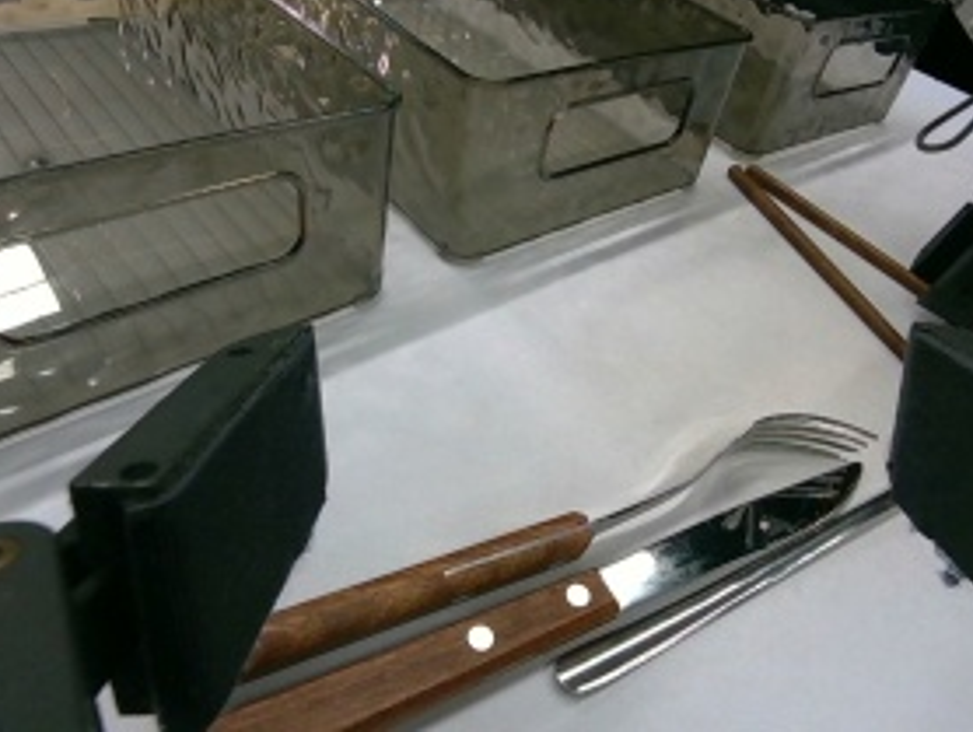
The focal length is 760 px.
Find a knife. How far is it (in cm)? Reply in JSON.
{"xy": [376, 691], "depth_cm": 16.4}
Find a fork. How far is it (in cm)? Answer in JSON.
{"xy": [351, 614], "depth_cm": 17.2}
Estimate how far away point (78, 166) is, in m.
0.172
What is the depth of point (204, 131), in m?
0.331
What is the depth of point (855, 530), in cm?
23.1
